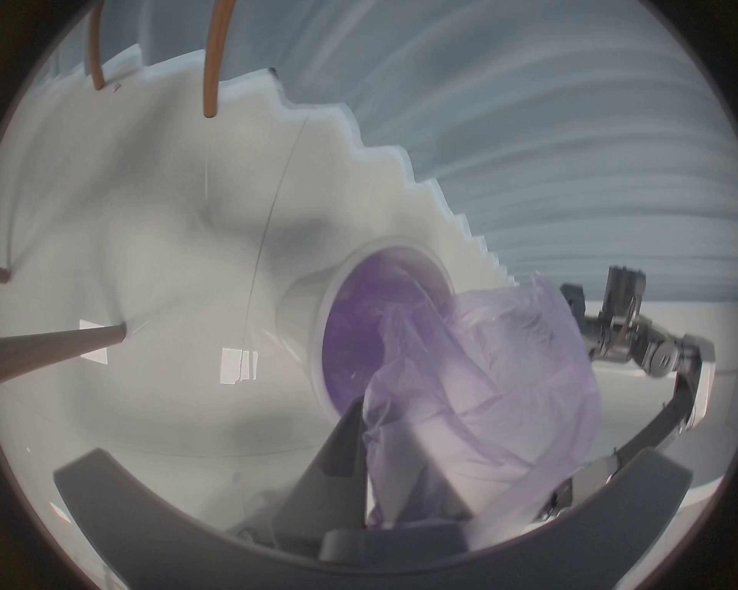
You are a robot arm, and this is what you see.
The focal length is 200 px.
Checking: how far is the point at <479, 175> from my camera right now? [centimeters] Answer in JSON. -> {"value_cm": 50.7}
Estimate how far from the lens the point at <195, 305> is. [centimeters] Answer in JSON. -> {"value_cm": 25.8}
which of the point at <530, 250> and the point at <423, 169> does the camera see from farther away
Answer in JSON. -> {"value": "point at <530, 250>"}
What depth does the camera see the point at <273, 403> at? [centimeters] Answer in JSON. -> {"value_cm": 33.8}
